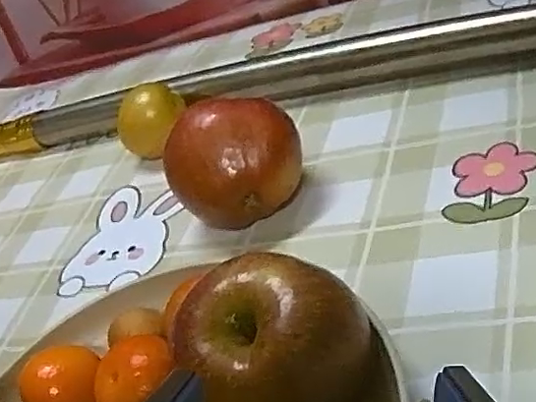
(1) If this photo were mirrored horizontally, which would appear on the left, the small yellow fruit at pixel (148, 112) or the red apple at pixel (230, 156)?
Solution: the red apple
(2) If things can only be pushed rightward in the camera's view, which of the red apple or the small yellow fruit at pixel (148, 112) should be pushed to widen the gap between them?
Solution: the red apple
